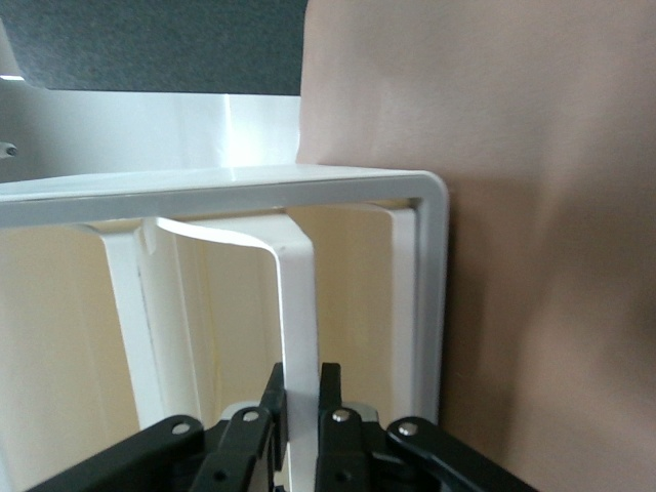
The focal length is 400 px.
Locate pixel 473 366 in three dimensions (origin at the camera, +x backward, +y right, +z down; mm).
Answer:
(-198, 71, 58)

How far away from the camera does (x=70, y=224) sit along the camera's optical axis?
162mm

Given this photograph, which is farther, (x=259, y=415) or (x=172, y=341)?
(x=172, y=341)

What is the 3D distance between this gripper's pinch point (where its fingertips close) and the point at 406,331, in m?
0.075

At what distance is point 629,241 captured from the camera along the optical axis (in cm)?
11.6

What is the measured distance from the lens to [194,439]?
4.28 inches

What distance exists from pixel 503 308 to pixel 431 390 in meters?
0.075

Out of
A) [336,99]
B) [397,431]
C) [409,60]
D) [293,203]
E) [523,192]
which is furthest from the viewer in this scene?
[336,99]

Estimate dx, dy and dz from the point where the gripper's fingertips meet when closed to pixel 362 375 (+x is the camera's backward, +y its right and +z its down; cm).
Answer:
(-11.5, 3.2, 2.6)

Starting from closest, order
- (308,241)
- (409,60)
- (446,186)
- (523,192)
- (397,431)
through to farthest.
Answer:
(397,431), (308,241), (523,192), (446,186), (409,60)

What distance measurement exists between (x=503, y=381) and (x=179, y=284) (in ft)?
0.633

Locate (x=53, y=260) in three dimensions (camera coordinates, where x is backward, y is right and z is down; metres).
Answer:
(-0.222, -0.156, 0.006)

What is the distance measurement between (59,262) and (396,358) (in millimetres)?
201

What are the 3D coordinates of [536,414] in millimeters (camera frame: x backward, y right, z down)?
(-157, 82, 65)

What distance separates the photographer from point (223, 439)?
0.355ft

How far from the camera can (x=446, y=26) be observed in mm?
204

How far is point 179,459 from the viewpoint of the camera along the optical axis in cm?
10.4

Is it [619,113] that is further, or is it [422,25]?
[422,25]

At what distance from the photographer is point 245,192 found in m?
0.174

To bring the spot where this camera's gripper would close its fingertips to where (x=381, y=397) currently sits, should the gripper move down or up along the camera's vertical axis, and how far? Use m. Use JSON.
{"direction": "down", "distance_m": 0.029}

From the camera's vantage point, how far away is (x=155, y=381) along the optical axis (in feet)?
0.621

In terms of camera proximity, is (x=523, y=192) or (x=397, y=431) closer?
(x=397, y=431)

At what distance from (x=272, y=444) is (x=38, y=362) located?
6.48 inches

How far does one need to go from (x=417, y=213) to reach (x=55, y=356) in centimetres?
22.0

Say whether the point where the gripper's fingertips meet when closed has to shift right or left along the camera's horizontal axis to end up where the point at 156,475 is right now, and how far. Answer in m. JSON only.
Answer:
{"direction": "left", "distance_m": 0.034}

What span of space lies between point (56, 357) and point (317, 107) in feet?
1.265

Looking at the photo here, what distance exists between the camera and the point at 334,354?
32.1cm
